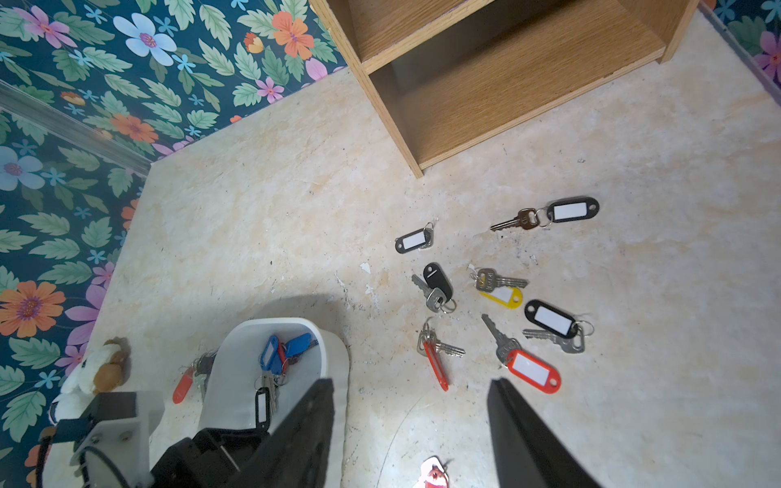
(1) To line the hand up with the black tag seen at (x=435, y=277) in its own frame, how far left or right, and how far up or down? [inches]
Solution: right by 1.5 inches and down by 3.8 inches
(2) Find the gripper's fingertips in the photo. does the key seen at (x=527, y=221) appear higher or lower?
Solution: higher
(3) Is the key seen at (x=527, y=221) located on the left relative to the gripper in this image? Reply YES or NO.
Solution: NO
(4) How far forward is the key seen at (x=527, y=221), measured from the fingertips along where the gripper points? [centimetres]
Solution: around 22.3 centimetres
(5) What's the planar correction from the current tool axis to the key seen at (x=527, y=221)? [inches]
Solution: right by 5.5 inches and down by 1.3 inches
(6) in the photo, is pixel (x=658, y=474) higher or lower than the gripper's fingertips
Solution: lower
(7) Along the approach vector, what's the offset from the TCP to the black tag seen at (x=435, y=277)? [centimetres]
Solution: around 21.1 centimetres
